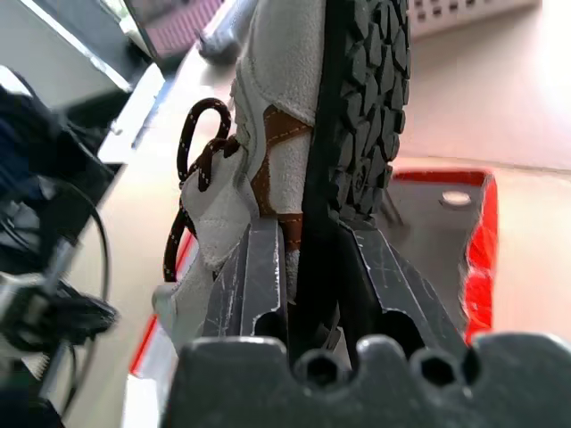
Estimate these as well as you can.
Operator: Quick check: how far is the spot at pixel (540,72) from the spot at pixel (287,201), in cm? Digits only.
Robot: 34.7
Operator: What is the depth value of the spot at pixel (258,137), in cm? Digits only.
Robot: 11.2
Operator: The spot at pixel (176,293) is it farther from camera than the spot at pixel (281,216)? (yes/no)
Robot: Yes.
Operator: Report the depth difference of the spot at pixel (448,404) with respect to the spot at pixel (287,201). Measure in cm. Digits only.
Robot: -5.3
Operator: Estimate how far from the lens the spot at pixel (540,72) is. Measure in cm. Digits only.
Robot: 32.3
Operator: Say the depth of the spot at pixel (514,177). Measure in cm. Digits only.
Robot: 28.6
